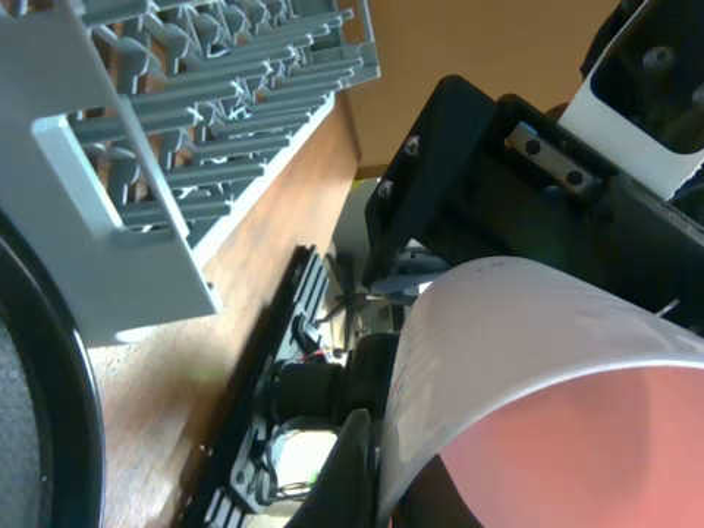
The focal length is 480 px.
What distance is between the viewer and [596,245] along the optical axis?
0.534 feet

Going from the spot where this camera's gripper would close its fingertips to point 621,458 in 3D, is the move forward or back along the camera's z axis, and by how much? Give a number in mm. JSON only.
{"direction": "forward", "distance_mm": 21}

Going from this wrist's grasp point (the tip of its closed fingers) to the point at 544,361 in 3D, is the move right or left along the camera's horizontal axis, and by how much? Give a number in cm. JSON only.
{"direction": "right", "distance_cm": 2.2}

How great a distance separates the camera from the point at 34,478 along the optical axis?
0.848 ft

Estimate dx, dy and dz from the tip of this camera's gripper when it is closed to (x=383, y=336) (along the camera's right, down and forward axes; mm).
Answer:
(23, 32, 339)

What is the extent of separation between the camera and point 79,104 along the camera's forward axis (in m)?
0.199

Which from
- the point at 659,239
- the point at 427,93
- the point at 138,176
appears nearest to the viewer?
the point at 659,239

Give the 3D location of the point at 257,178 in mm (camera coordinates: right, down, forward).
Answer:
(-63, -58, 327)

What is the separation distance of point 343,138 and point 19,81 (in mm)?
623

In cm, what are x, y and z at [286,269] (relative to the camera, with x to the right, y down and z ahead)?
(-7.5, 0.6, 56.5)

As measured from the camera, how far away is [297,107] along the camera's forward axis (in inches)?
18.24

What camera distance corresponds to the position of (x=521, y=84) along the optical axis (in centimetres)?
75.6

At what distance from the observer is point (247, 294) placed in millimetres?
477

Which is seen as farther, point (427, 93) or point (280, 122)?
point (427, 93)

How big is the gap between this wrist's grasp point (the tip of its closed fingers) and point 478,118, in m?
0.108

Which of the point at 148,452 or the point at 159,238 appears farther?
the point at 148,452

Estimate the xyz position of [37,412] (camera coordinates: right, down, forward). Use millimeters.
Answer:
(-165, 78, 262)

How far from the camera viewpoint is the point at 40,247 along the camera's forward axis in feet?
0.797

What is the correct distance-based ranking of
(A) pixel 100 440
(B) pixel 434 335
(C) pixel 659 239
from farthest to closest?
(A) pixel 100 440, (C) pixel 659 239, (B) pixel 434 335

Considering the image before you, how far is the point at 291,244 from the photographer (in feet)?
1.897

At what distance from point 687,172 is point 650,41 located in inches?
1.92

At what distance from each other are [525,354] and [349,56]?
2.064ft

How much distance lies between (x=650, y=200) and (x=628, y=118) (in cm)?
3.0

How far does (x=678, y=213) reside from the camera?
159 mm

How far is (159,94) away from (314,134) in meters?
0.377

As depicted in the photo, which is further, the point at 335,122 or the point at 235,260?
the point at 335,122

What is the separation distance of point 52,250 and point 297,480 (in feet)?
1.042
